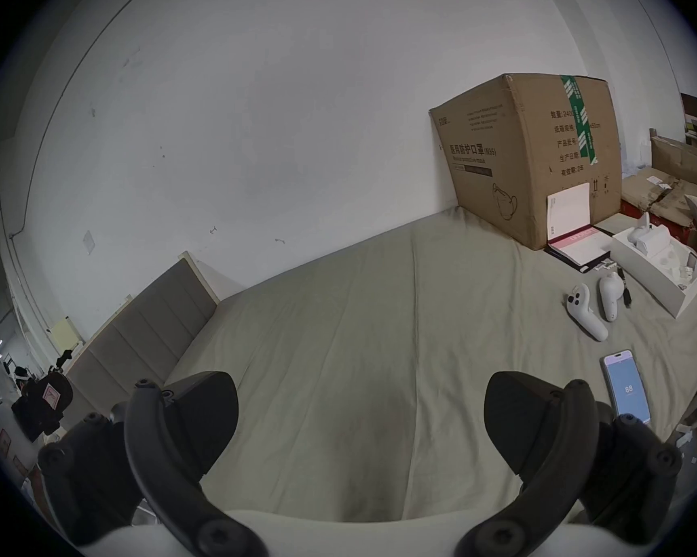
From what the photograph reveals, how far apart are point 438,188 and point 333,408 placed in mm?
1036

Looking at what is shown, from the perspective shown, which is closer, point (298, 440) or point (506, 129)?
point (298, 440)

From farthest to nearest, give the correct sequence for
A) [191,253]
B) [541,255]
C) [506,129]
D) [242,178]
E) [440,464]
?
[191,253] > [242,178] > [541,255] > [506,129] > [440,464]

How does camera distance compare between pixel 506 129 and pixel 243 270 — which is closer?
pixel 506 129

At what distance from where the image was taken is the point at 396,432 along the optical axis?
1.040ft

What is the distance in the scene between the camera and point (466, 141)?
66.3cm

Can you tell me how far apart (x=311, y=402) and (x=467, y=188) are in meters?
0.965

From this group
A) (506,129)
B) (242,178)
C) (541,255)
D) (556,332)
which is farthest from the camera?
(242,178)

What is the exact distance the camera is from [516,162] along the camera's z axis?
0.452m

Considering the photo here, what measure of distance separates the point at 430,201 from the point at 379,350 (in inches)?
33.22

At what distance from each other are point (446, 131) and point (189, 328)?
5.046 feet

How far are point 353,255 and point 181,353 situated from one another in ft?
3.151

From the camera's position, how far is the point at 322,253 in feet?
3.854

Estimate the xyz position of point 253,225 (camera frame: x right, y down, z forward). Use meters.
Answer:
(-0.493, -0.270, 1.100)

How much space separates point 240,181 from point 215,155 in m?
0.199

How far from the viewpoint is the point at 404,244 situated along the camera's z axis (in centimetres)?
88.8

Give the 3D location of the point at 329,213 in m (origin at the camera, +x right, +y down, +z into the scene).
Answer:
(-0.092, -0.314, 1.079)

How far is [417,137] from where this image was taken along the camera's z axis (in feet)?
2.935

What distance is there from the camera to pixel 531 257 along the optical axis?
0.498 metres

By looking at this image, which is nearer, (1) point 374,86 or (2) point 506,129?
(2) point 506,129

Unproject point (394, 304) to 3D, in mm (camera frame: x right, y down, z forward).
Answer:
(123, 70, 602)

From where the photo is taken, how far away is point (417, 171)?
976mm

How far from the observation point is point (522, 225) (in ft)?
1.802
